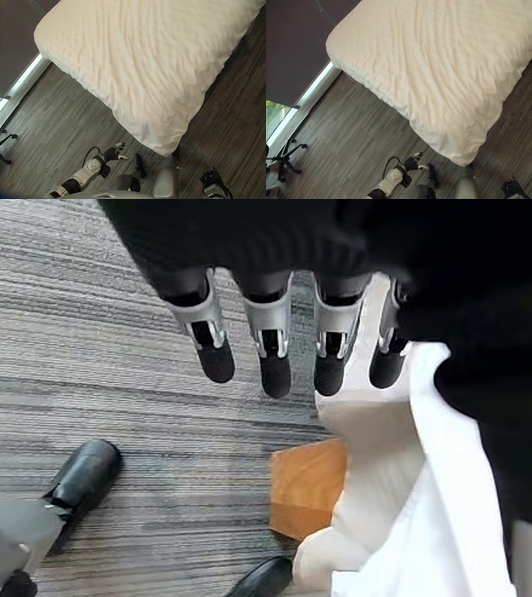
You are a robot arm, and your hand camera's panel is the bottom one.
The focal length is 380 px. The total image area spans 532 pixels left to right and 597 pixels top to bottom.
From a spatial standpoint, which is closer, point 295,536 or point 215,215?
point 215,215

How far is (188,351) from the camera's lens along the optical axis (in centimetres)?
61.9

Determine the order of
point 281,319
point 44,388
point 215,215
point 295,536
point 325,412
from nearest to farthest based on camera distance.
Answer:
point 215,215 < point 281,319 < point 325,412 < point 295,536 < point 44,388

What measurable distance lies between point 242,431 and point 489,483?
1.552 ft

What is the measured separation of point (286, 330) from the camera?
0.161 meters

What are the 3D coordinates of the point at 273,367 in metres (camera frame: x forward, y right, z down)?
(0.177, 0.004, -0.013)

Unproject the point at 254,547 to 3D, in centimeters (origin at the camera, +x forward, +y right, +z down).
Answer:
(59.7, -1.8, 24.4)

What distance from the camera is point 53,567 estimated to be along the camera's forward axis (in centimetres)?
53.9

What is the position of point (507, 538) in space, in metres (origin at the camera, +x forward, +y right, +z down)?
(0.066, 0.046, 0.027)

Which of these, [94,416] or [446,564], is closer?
[446,564]

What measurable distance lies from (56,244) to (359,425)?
20.42 inches

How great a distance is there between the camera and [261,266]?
0.078 metres

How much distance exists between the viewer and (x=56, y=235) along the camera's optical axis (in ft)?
1.982

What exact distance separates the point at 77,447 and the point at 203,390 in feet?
0.641

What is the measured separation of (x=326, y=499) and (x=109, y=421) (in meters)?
0.345

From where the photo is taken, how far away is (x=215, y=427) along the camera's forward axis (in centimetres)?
61.1

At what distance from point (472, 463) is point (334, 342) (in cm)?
9.0

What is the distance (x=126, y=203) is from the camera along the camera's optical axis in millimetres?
69

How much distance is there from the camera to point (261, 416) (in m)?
0.630

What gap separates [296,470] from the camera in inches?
19.96

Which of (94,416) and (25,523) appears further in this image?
(94,416)

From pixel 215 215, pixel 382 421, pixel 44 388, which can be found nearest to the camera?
pixel 215 215

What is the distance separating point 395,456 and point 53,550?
50.3 cm
